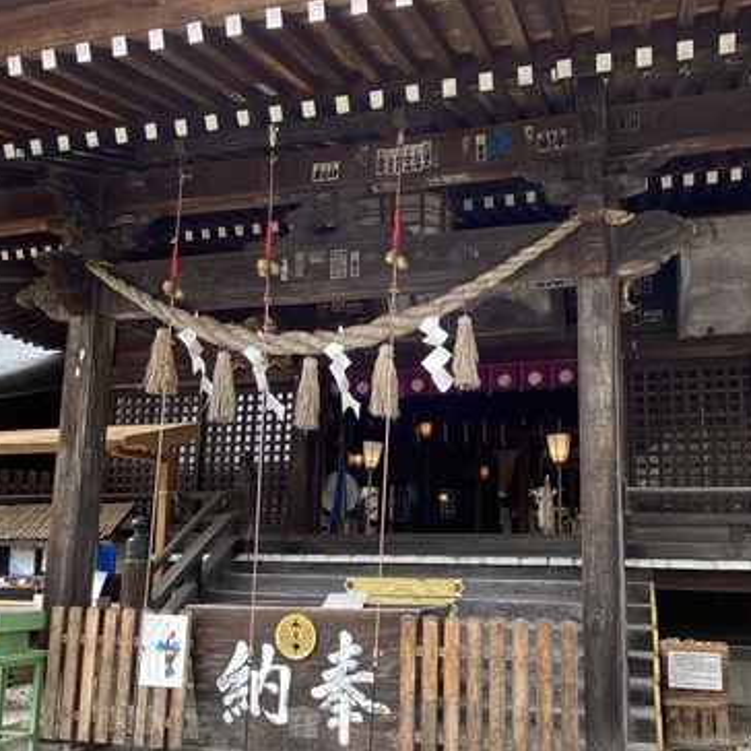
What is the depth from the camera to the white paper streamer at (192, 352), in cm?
549.4
